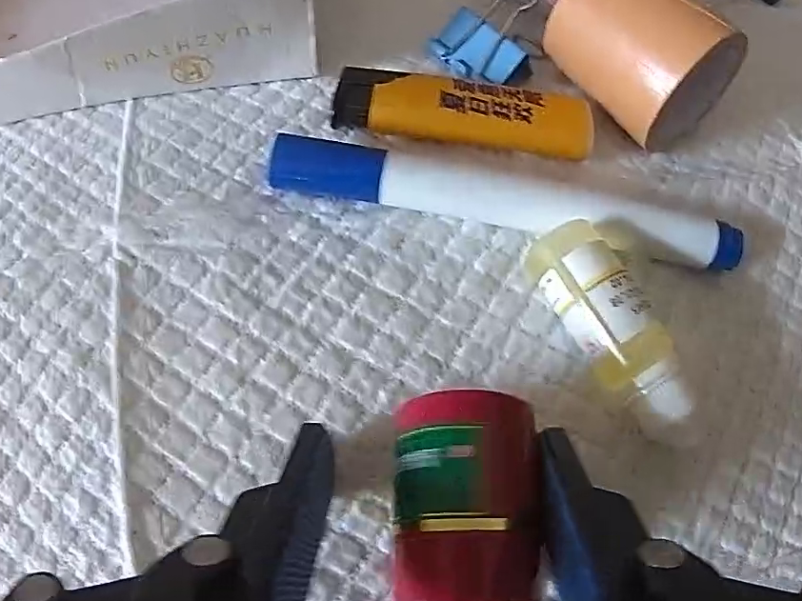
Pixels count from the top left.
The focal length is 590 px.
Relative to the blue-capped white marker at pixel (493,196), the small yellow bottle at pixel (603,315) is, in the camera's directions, 0.9in to the right, 1.1in down and 0.5in back.
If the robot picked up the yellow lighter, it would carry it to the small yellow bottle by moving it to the right in the frame.
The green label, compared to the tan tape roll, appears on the left side in the image.
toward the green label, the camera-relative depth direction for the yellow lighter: closer
